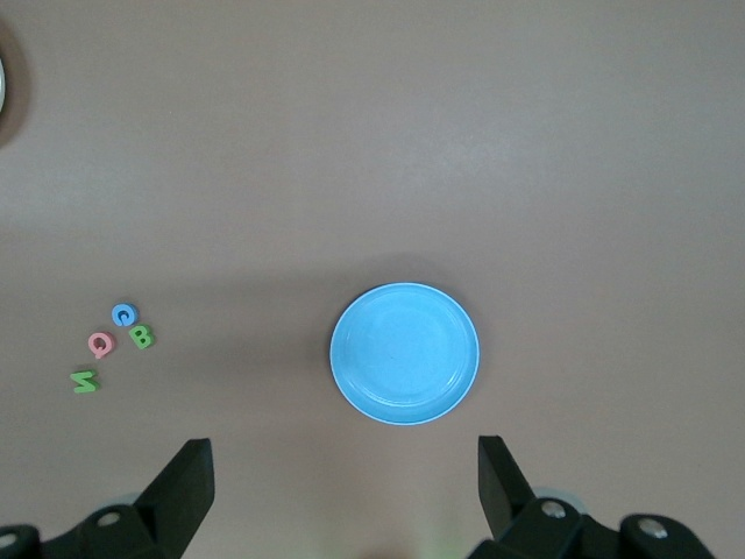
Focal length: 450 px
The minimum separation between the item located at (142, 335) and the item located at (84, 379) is 76 mm.
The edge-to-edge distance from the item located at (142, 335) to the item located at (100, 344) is 26 mm.
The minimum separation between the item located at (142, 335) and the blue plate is 249 mm.
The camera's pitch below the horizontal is 81 deg.
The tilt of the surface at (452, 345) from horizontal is 13 deg.
